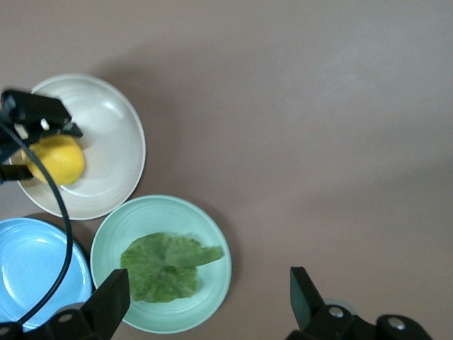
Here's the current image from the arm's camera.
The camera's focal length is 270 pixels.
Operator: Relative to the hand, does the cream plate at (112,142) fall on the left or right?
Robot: From what I can see, left.
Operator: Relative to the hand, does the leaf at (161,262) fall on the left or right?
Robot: From what I can see, left.
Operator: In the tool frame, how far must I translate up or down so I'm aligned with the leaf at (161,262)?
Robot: The up/down offset of the leaf at (161,262) from the tool axis, in the gripper frame, is 9.0 cm down.
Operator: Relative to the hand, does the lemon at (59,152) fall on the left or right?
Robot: From what I can see, left.
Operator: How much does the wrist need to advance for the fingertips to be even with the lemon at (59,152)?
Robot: It's 17.9 cm.
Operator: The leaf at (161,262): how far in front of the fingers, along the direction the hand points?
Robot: Roughly 20.3 cm.
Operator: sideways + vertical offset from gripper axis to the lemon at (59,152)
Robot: The gripper should go 19.5 cm to the left and 6.2 cm up.
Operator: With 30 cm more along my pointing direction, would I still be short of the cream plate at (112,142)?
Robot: No.
